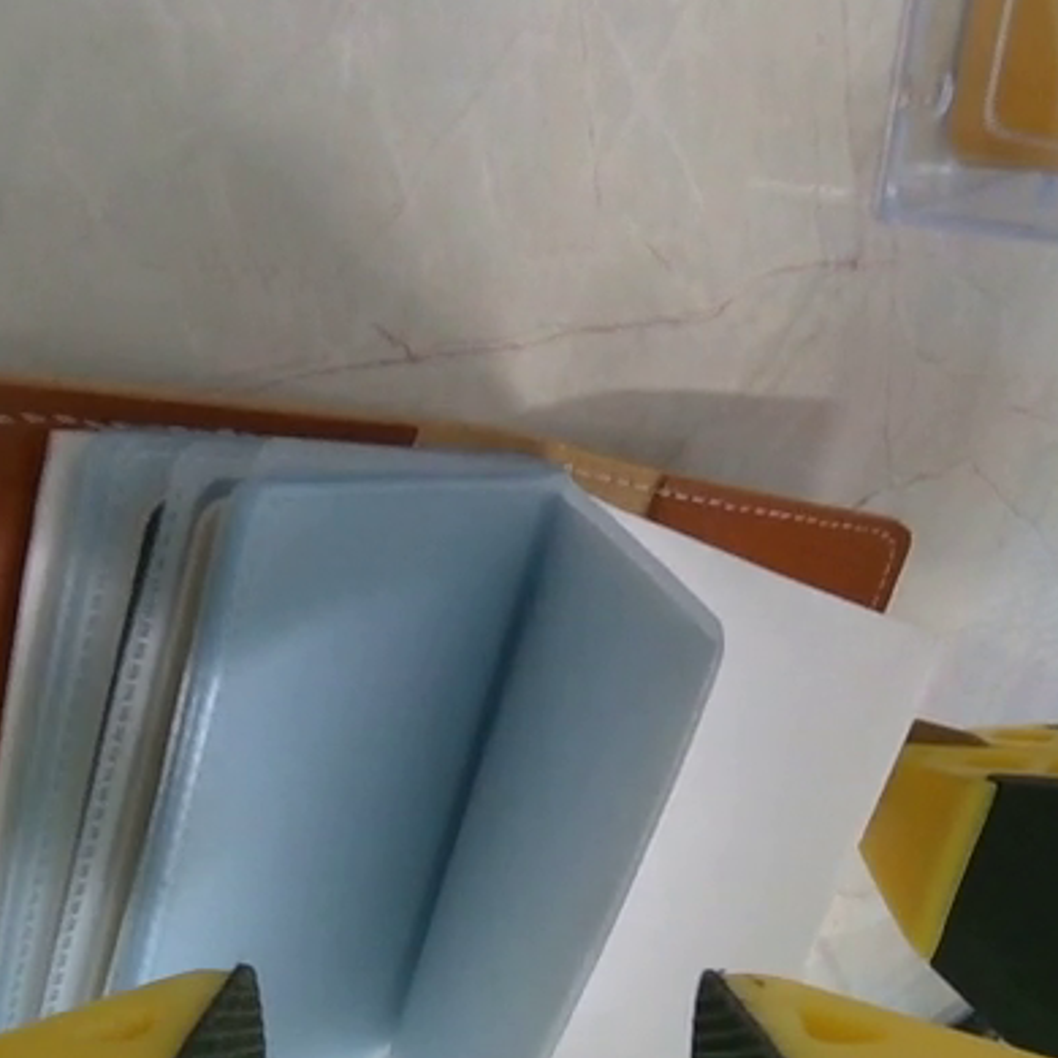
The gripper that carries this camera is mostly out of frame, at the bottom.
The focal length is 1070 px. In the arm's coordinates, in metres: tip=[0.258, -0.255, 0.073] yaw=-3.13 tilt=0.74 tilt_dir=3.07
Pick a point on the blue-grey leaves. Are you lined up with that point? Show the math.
Blue-grey leaves: pixel (337, 785)
Where the gripper would land if lowered vertically: (242, 820)
Gap right in the picture: about 0.013 m
Gap up in the picture: about -0.002 m
Picture right, in the arm's axes = (cos(yaw), sin(yaw)) = (cos(-3.13), sin(-3.13)) = (-1.000, -0.012)
Picture up, in the arm's axes = (-sin(yaw), cos(yaw)) = (0.012, -1.000)
Move = gap right * picture right + gap up * picture up = 0.013 * (-1.000, -0.012) + (-0.002) * (0.012, -1.000) = (-0.013, 0.002) m
Goal = tip + move = (0.258, -0.255) + (-0.013, 0.002) = (0.245, -0.253) m
Length of the move = sqrt((-0.013)^2 + 0.002^2) = 0.013 m
Lined up (within 0.02 m)? 0.013 < 0.02, so yes
